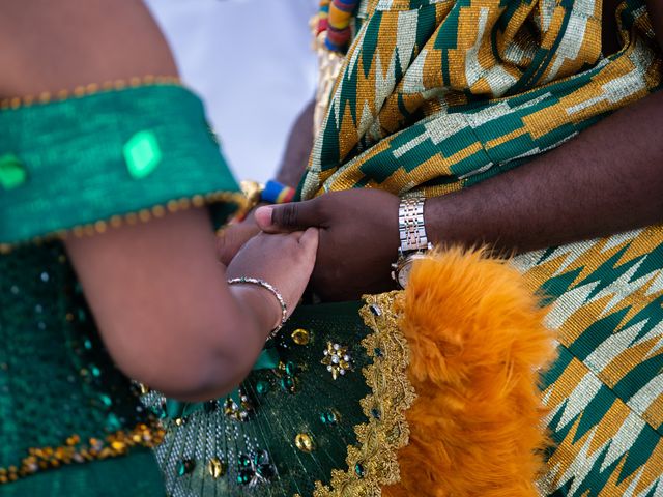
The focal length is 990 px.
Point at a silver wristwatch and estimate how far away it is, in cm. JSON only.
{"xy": [410, 237], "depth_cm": 80.6}
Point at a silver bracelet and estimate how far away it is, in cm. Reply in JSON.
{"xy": [272, 292], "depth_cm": 72.4}
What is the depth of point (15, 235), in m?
0.54
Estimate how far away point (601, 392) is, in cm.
80.1
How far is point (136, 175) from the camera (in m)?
0.54
